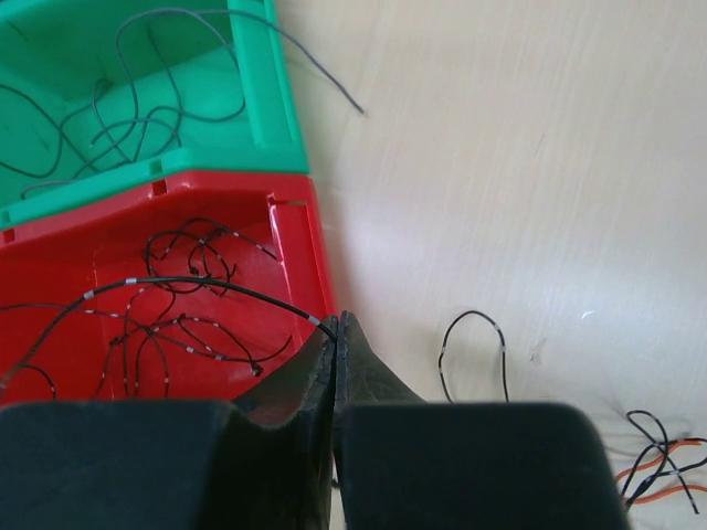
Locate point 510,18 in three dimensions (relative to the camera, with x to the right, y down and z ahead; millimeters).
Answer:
(88, -142, 245)

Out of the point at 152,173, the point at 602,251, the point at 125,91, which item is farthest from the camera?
the point at 125,91

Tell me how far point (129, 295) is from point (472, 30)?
0.267 m

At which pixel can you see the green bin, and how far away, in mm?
(271, 99), 232 mm

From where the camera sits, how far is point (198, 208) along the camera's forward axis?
8.53 inches

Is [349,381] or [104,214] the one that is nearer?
[349,381]

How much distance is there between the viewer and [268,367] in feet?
0.850

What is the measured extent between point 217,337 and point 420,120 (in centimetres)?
17.8

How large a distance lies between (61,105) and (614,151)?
1.145 feet

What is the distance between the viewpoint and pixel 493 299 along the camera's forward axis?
0.236 m

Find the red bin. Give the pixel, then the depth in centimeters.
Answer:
(293, 254), 22.5 centimeters

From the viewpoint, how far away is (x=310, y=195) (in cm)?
23.2

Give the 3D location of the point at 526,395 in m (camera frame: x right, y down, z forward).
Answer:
(0.090, 0.067, 0.229)

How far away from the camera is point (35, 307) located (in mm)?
250

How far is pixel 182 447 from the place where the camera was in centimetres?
3.2

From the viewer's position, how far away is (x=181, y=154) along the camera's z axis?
195 millimetres

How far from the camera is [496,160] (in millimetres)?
241

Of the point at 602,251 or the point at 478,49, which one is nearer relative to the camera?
the point at 602,251

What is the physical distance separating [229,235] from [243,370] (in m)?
0.083
